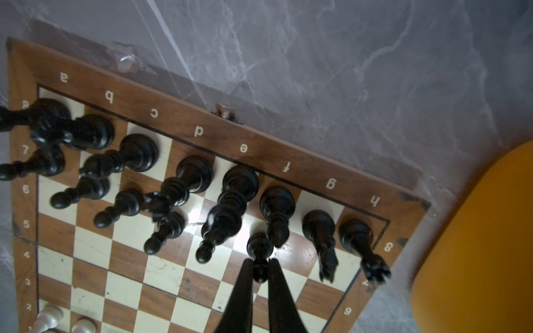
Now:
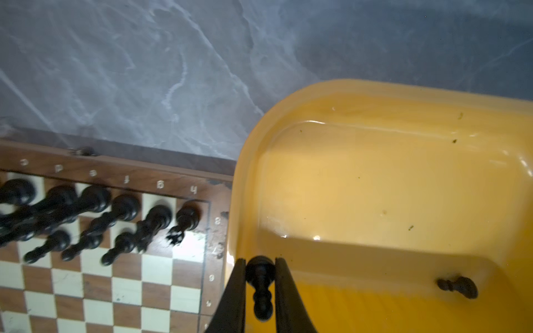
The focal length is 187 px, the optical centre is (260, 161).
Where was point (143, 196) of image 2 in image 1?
[301, 193]
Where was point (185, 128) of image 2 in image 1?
[372, 112]
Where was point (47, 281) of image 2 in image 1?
[139, 267]
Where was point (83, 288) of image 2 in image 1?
[181, 285]
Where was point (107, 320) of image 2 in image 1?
[197, 326]
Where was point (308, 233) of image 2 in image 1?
hidden
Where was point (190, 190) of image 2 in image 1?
[369, 200]
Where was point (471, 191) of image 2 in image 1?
out of view
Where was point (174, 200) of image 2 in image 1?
[341, 208]
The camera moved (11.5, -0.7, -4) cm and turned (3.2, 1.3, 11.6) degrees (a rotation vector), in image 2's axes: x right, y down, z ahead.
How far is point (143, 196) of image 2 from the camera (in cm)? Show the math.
In image 1: (301, 193)
Lens distortion: small
With the camera's turn undone = (301, 193) rotated by (-3.2, -1.3, -11.6) degrees = (304, 195)
Disparity in x = 304 - 143 = 161 px
Pixels from centre = 304 - 260 = 44 px
Depth = (focal length · move right - pixels from centre · move ahead) / disparity = (187 · 11.5 - 44 · (-4)) / 161 = (2150.5 - (-176)) / 161 = 2326.5 / 161 = 14.5 cm
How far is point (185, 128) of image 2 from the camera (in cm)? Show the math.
In image 1: (372, 112)
Lens distortion: small
With the camera's turn undone = (372, 112) rotated by (-3.2, -1.3, -11.6) degrees = (354, 103)
Disparity in x = 354 - 185 = 169 px
Pixels from centre = 354 - 260 = 94 px
Depth = (focal length · move right - pixels from centre · move ahead) / disparity = (187 · 11.5 - 94 · (-4)) / 169 = (2150.5 - (-376)) / 169 = 2526.5 / 169 = 14.9 cm
